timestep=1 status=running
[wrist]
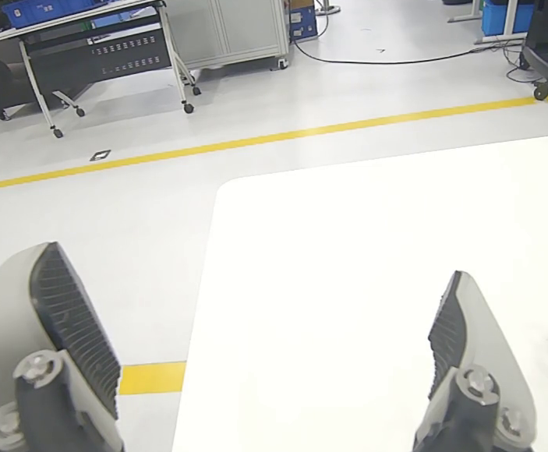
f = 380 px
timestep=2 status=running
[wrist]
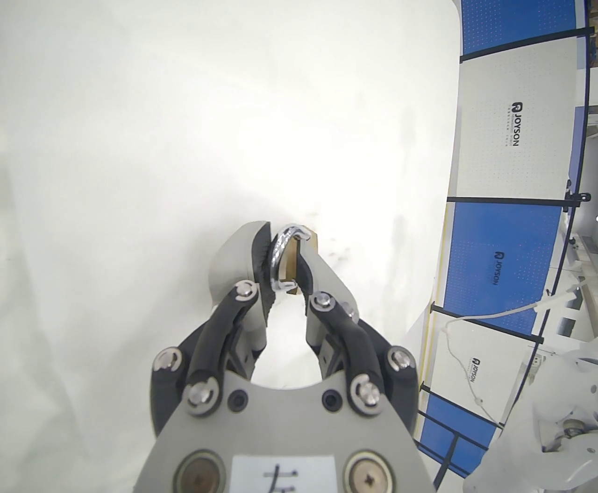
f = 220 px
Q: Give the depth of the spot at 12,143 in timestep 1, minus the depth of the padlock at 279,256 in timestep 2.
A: 9.2 ft
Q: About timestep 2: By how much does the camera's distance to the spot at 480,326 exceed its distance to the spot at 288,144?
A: 8.1 ft
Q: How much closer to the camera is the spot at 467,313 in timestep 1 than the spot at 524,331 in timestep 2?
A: 7.1 ft
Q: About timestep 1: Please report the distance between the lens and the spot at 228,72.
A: 10.9 ft
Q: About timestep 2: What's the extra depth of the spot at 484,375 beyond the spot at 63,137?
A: 8.7 ft
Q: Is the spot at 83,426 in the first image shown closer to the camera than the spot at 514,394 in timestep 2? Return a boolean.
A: true
